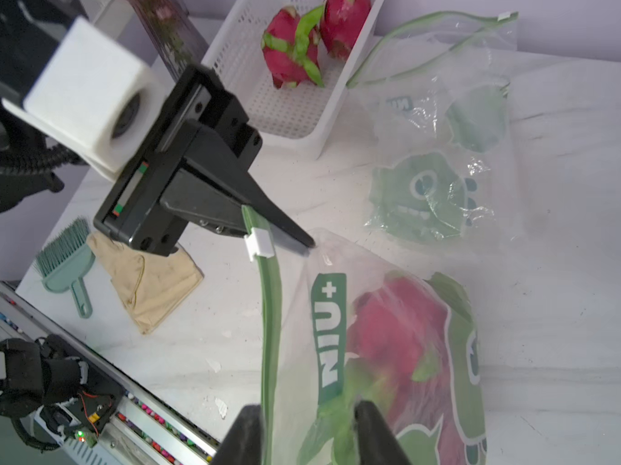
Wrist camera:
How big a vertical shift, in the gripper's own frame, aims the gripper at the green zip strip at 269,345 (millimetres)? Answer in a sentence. In the gripper frame, the vertical correction needed to align with the green zip strip at 269,345 is 8 mm up.
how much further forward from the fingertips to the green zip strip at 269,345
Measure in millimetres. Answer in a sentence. Along the gripper's pointing direction, the green zip strip at 269,345 lies ahead of the fingertips by 22 mm.
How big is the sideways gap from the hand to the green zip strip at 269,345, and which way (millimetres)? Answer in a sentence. To be in line with the green zip strip at 269,345, the fingertips should slide 14 mm left.
